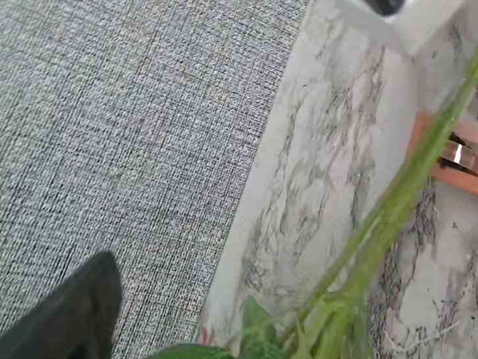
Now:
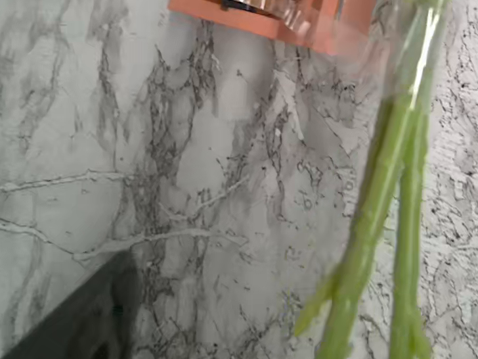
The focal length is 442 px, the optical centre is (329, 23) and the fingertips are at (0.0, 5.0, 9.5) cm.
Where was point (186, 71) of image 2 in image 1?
[413, 218]
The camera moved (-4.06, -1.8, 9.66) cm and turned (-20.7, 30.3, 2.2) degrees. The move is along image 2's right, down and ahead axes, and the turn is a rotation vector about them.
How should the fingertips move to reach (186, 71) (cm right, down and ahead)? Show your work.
Match in image 1: (413, 218)
Lens distortion: small, but non-square pixels can throw off triangulation
Depth ≈ 31.7 cm
Right of the camera ≈ -10.3 cm
Down from the camera ≈ 3.2 cm
From the fingertips = (right, down, depth) - fingertips = (-10.3, 3.2, 31.7) - (0.0, 5.0, 9.5) = (-10.3, -1.8, 22.2) cm
Between the fingers? no
